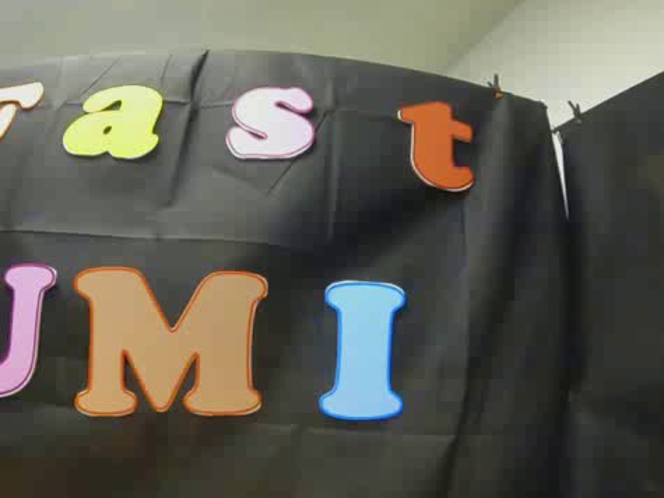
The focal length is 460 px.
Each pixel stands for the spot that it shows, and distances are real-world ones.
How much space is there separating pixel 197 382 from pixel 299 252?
0.370 meters

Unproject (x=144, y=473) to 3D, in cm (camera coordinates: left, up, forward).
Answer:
(35.8, -46.8, 72.2)

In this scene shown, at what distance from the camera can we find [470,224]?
106.5 cm

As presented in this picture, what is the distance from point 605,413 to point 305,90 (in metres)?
1.164

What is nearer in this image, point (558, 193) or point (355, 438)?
point (355, 438)

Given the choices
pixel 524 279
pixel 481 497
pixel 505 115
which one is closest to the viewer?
pixel 481 497

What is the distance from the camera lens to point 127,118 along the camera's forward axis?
109.9 cm

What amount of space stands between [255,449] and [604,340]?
79.4 centimetres

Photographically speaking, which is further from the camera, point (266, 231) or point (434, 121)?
point (434, 121)

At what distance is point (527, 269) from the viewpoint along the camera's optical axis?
101.6 centimetres

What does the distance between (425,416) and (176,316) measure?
0.547 meters

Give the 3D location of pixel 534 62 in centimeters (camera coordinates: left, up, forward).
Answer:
(-73.9, 83.7, 147.0)

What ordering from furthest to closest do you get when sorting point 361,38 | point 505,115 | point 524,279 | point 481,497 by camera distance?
point 361,38 > point 505,115 > point 524,279 > point 481,497

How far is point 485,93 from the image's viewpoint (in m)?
1.315

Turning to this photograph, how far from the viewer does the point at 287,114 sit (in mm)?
1185

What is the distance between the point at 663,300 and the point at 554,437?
0.419 m

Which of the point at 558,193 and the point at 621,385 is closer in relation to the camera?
the point at 621,385

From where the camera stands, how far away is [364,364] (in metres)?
0.885

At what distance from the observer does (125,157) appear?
40.60 inches

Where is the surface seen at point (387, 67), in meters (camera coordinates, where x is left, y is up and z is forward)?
(-0.181, 0.647, 1.327)

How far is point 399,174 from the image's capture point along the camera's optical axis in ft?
3.640

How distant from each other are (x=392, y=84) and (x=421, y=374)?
928 mm

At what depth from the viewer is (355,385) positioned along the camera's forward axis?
86.3 cm
